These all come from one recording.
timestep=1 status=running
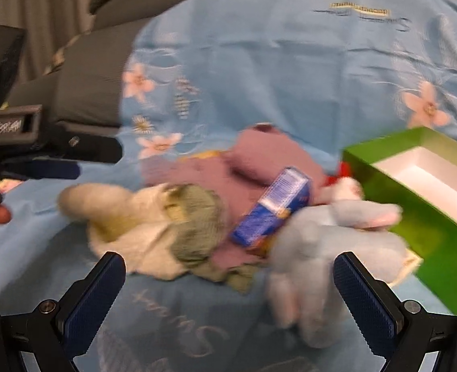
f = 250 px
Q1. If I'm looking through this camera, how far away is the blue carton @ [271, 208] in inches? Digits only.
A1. 7.5

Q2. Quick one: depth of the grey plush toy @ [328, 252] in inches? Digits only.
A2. 5.1

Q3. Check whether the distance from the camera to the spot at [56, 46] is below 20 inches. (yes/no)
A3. No

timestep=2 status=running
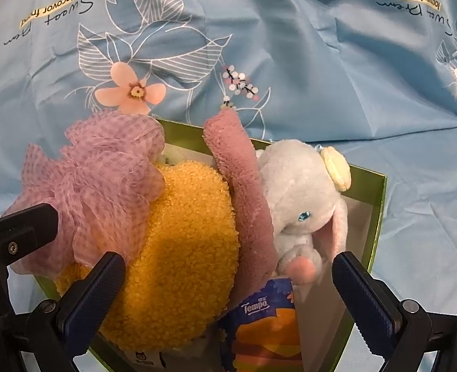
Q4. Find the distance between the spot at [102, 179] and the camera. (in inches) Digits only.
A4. 4.5

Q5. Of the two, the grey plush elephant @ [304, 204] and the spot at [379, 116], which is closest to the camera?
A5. grey plush elephant @ [304, 204]

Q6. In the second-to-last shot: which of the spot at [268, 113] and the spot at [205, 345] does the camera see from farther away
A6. spot at [268, 113]

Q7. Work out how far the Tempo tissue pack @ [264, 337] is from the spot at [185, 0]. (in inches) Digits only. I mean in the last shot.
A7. 12.2

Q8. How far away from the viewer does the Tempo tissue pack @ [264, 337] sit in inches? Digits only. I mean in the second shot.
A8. 5.3

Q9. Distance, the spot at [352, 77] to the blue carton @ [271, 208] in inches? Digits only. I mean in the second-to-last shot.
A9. 11.1

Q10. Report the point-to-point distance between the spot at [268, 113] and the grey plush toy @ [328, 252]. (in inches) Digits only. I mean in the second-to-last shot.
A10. 14.4

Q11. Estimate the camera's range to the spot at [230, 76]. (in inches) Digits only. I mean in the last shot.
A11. 10.8

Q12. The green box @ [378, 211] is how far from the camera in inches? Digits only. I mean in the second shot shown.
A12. 5.8

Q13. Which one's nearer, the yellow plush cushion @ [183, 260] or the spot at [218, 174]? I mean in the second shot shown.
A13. yellow plush cushion @ [183, 260]

